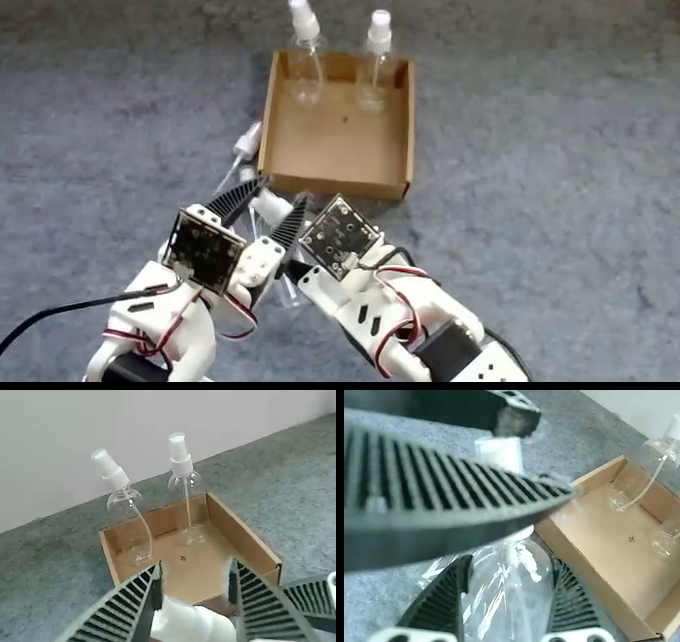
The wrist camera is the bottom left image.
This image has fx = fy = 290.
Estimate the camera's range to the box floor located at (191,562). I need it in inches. 13.0 in or so.
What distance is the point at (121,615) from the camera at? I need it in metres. Looks like 0.091 m.
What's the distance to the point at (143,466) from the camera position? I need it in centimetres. 51.2 cm or so.
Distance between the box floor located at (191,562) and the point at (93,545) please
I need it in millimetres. I get 132 mm.
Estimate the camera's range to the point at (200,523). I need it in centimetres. The camera is 38.0 cm from the point at (200,523).
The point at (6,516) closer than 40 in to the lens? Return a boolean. True
